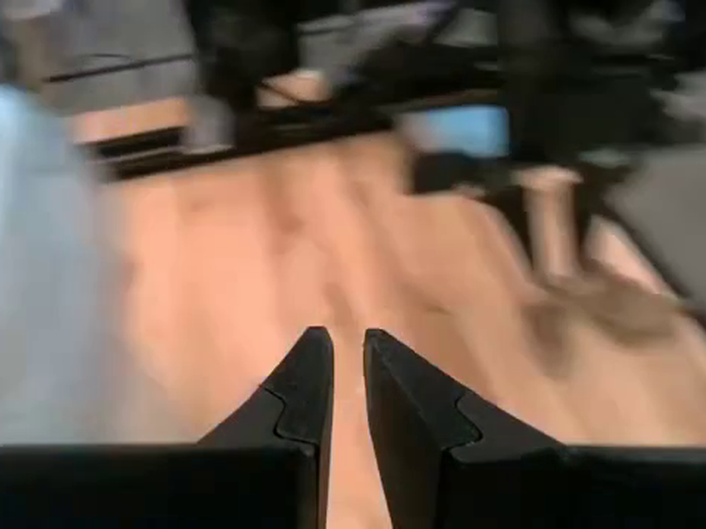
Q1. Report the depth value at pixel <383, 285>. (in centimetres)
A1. Around 48.1 centimetres.

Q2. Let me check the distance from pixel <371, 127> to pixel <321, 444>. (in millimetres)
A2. Around 617 millimetres.

